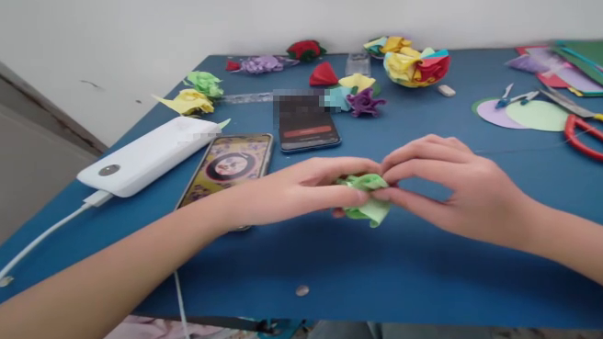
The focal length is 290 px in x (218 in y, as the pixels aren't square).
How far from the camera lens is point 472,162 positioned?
0.173m

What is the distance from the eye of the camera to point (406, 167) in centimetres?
19.5

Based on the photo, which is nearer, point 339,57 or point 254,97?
point 254,97

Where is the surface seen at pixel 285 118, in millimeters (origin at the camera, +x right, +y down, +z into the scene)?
(-20, -95, 405)

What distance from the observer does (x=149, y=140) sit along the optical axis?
379 mm

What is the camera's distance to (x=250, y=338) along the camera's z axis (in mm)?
972

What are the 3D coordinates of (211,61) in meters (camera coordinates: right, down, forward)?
(-0.181, -0.301, 0.627)

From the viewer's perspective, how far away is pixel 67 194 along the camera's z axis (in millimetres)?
373

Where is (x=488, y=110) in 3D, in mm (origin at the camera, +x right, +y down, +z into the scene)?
(261, -108, 361)

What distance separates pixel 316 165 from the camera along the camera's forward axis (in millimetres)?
215

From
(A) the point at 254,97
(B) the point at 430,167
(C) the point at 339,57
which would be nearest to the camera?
(B) the point at 430,167

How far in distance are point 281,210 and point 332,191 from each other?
0.035 metres

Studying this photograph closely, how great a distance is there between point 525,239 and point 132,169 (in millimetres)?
368

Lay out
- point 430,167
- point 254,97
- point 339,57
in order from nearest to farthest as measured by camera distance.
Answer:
point 430,167
point 254,97
point 339,57

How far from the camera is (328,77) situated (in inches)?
18.48

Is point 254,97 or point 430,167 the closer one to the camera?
point 430,167

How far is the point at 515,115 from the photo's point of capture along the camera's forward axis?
13.55 inches

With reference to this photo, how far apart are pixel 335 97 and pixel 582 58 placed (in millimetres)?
455

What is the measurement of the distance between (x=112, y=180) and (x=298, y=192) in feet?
0.807

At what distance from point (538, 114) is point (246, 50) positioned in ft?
1.962

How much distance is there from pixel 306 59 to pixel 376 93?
20.0 centimetres

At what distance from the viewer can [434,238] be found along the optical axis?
0.702 feet
